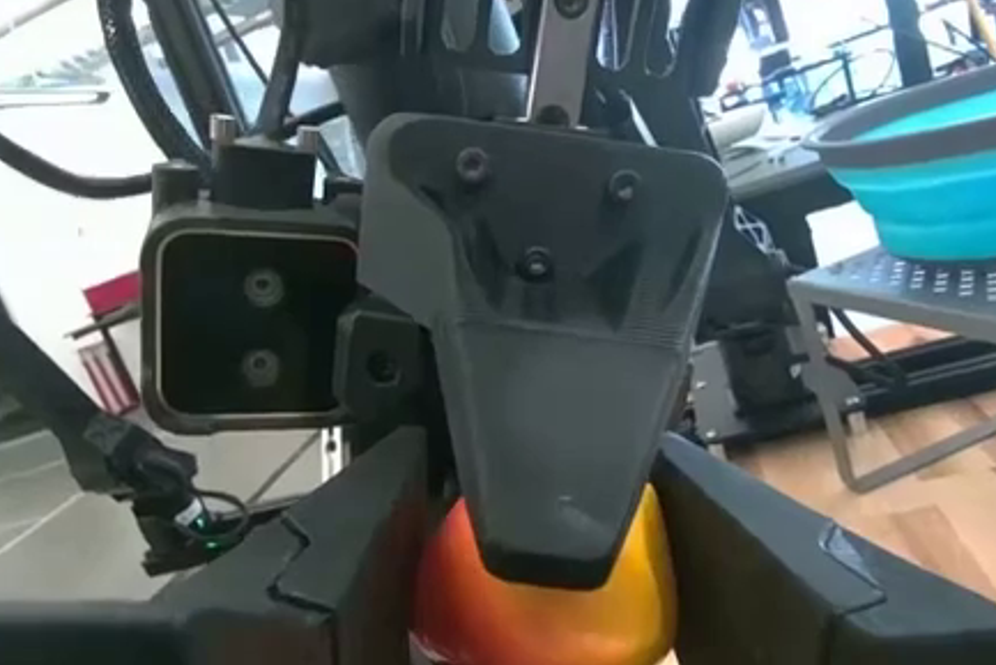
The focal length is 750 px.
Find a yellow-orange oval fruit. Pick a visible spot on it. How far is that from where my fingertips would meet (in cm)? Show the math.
Where the fingertips would meet: at (548, 456), depth: about 10.9 cm
Yellow-orange oval fruit: at (557, 647), depth: about 8.2 cm
Forward = object depth - fingertip depth = 8.2 - 10.9 = -2.7 cm
Right of the fingertips: about -0.1 cm
Down from the fingertips: about 1.7 cm
Straight-line distance = sqrt(forward^2 + right^2 + down^2) = sqrt((-2.7)^2 + (-0.1)^2 + 1.7^2) = 3.2 cm
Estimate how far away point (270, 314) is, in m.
0.166
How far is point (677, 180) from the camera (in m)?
0.120
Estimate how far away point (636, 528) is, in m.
0.089
